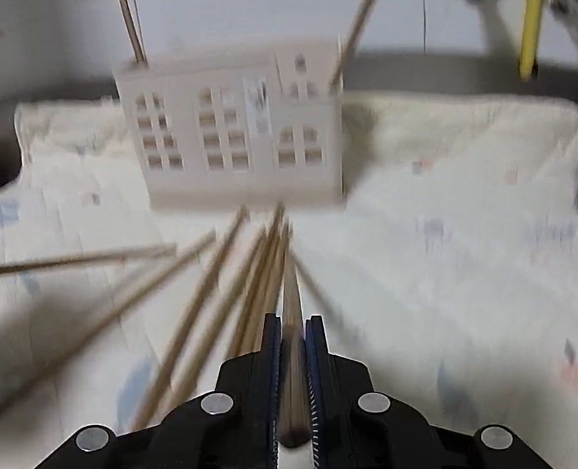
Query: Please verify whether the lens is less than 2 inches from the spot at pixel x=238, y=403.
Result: no
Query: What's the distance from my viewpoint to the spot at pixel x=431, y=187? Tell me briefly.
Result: Somewhere near 14.6 inches.
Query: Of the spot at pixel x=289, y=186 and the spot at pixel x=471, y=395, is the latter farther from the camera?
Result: no
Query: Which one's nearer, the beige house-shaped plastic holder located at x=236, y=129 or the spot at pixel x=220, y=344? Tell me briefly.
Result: It looks like the spot at pixel x=220, y=344 is nearer.
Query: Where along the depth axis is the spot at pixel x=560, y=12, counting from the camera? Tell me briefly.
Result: Around 13.0 inches.
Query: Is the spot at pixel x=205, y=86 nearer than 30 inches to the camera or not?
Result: yes
